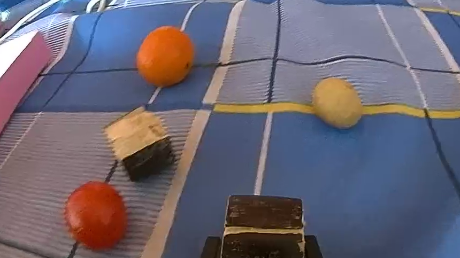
**Question:** Suppose the red tomato seen at (94, 223) is moved to where the pale potato now sits. Which way does it go in the image, left or right?
**Answer:** right

**Question:** Suppose this picture is shown in a mirrored, selfie-style preview. Does the red tomato seen at (94, 223) appear on the right or left side of the pale potato?
**Answer:** right

**Question:** Suppose a haze effect is added that grows stronger toward the top of the picture; which of the pale potato or the red tomato seen at (94, 223) looks hazier?
**Answer:** the pale potato

